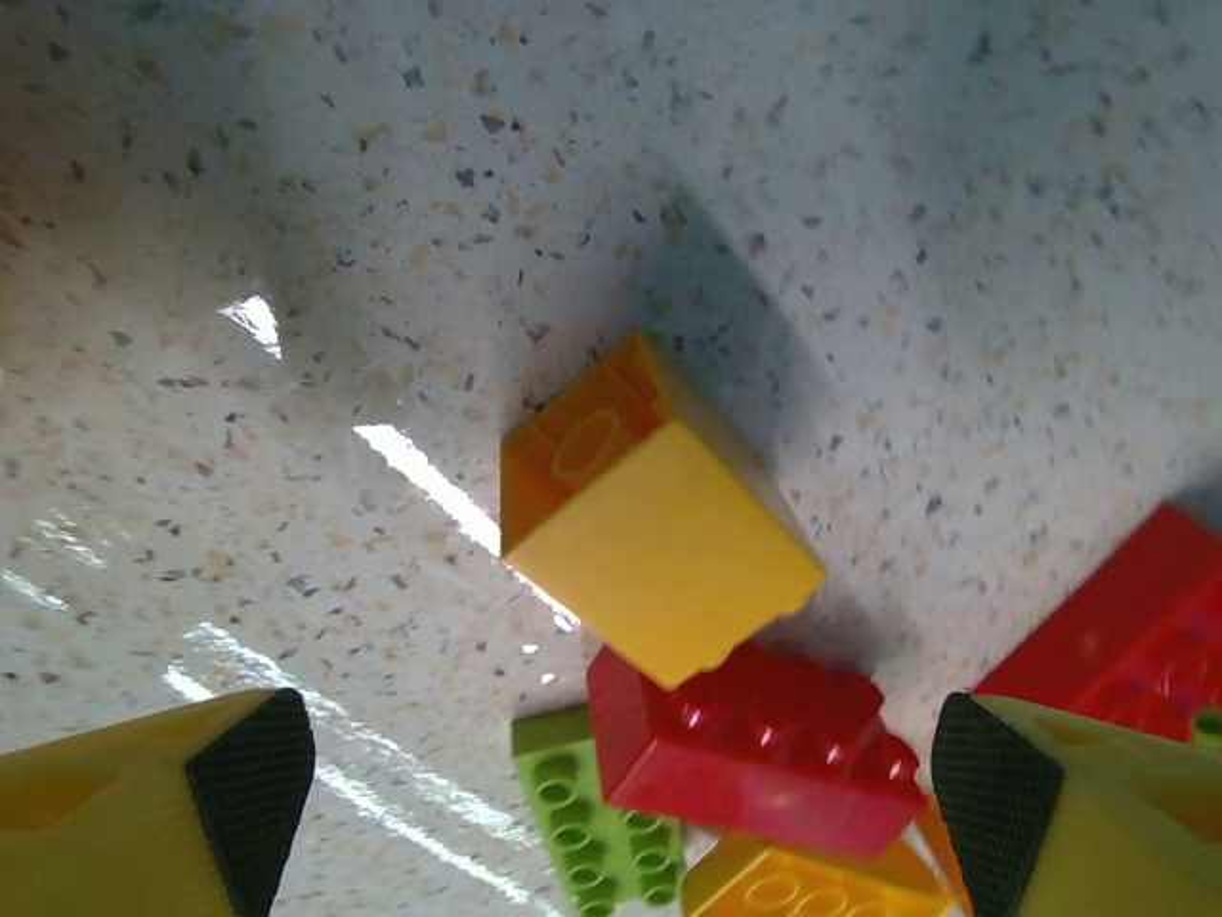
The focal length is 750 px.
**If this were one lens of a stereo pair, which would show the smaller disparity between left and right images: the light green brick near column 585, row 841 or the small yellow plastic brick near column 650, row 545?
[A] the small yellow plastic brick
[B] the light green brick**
[B] the light green brick

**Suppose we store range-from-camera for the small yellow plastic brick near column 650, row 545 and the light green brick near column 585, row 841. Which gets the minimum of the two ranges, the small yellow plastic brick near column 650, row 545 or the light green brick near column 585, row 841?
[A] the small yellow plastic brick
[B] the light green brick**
[A] the small yellow plastic brick

